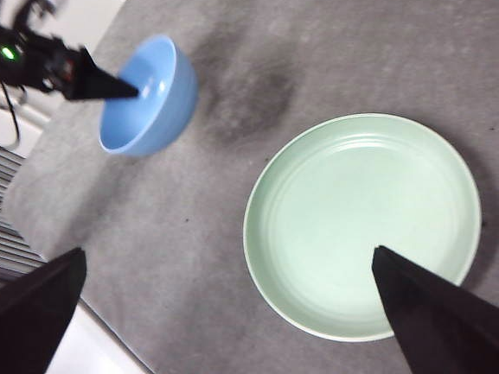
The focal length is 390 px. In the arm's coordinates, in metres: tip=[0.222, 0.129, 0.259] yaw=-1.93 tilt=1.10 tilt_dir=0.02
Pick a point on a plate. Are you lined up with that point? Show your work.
Plate: at (362, 223)
Going straight down, the gripper lands at: (417, 361)
Gap right in the image ≈ -0.015 m
Gap up in the image ≈ 0.109 m
Image right, in the arm's axes = (cos(yaw), sin(yaw)) = (cos(-1.93), sin(-1.93)) = (-0.352, -0.936)
Image up, in the arm's axes = (-sin(yaw), cos(yaw)) = (0.936, -0.352)
Move = gap right × image right + gap up × image up = -0.015 × (-0.352, -0.936) + 0.109 × (0.936, -0.352) = (0.107, -0.024) m
New position = tip + move = (0.222, 0.129) + (0.107, -0.024) = (0.329, 0.105) m
Distance to move = √(0.107² + (-0.024)²) = 0.110 m
Lined up (within 0.02 m)? 0.110 ≥ 0.02, so no
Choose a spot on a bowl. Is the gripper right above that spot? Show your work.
Bowl: at (149, 98)
Going straight down, the gripper lands at: (417, 361)
Gap right in the image ≈ -0.201 m
Gap up in the image ≈ 0.279 m
Image right, in the arm's axes = (cos(yaw), sin(yaw)) = (cos(-1.93), sin(-1.93)) = (-0.352, -0.936)
Image up, in the arm's axes = (-sin(yaw), cos(yaw)) = (0.936, -0.352)
Move = gap right × image right + gap up × image up = -0.201 × (-0.352, -0.936) + 0.279 × (0.936, -0.352) = (0.332, 0.090) m
New position = tip + move = (0.222, 0.129) + (0.332, 0.090) = (0.554, 0.219) m
Distance to move = √(0.332² + 0.090²) = 0.344 m
Lined up (within 0.02 m)? 0.344 ≥ 0.02, so no
